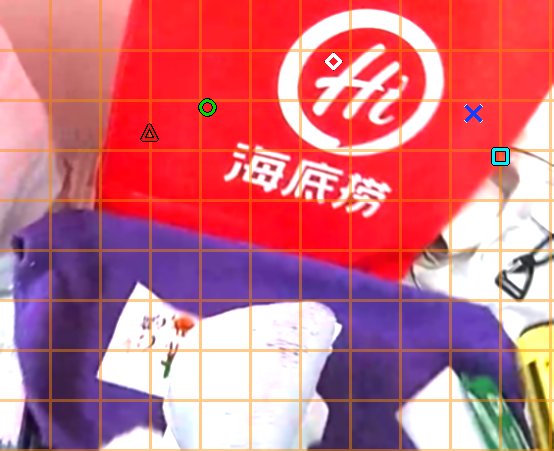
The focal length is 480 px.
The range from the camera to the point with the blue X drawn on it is 25.0 centimetres.
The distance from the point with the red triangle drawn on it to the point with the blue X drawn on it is 17.4 centimetres.
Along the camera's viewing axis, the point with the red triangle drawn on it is 23.8 centimetres out.
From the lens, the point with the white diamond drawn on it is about 22.0 centimetres away.
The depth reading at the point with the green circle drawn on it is 23.1 centimetres.
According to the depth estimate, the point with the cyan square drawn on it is 27.7 centimetres from the camera.
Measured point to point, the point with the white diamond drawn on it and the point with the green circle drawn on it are 6.5 centimetres apart.
